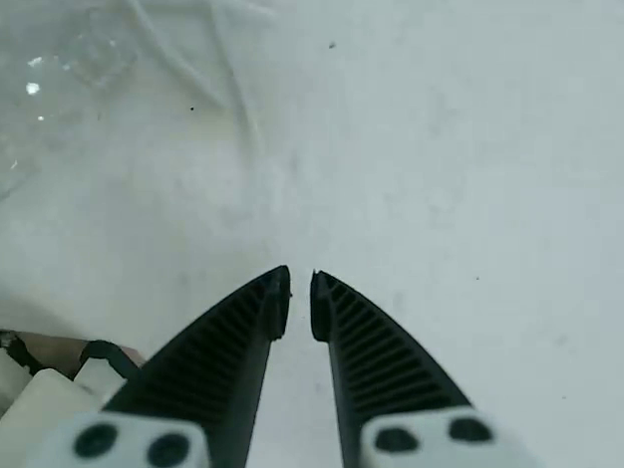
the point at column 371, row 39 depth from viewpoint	15.1 cm
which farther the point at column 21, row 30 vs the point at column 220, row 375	the point at column 21, row 30
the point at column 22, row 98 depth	17.3 cm
